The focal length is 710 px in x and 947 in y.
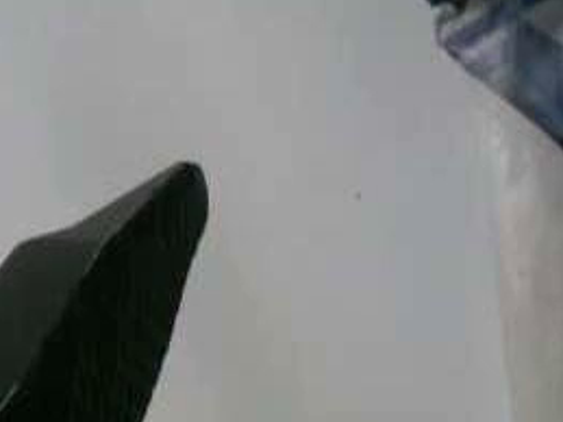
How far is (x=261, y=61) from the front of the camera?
0.880 feet

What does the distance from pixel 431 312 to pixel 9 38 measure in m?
0.312

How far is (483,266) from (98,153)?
0.265m

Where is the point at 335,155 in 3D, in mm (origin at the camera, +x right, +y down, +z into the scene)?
(20, -15, 256)

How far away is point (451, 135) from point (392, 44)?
28 mm

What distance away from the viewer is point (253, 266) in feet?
1.106

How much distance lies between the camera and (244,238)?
1.096ft

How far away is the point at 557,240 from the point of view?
164 mm

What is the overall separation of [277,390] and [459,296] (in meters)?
0.160

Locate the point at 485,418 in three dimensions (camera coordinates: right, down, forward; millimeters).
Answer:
(73, 56, 246)

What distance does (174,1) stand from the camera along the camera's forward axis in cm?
29.9

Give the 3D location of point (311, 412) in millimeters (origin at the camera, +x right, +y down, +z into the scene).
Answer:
(16, 73, 353)

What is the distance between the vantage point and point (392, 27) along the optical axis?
209mm

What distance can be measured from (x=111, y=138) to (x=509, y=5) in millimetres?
296

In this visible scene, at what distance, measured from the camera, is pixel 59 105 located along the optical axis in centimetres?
43.8

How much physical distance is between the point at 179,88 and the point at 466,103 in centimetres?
16.1

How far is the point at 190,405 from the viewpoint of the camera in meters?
0.482

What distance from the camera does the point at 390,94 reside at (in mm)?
221
